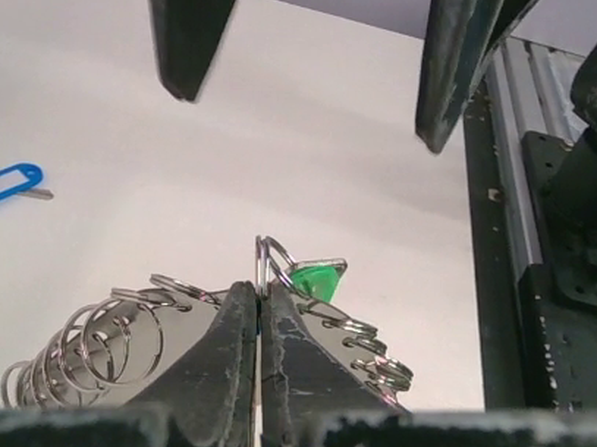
Depth estimate for the small blue-tagged key near (x=5, y=183), please. (in millimetres) Just the number. -> 380
Depth estimate for the spot at (x=153, y=78), please. (in millimetres) Just the number. -> 508
Depth estimate for the spot at (x=56, y=311), please. (in millimetres) Just the number. -> 327
Depth estimate for the spot at (x=415, y=287), please. (in millimetres) Just the number. -> 402
Depth estimate for the spot at (x=307, y=154), please. (in millimetres) Just the number. -> 479
Depth estimate for the spot at (x=591, y=329), please. (in millimetres) Just the number. -> 401
If I'm looking through this camera, how far away is the spot at (x=588, y=271)? (in millimetres) Just the number. -> 431
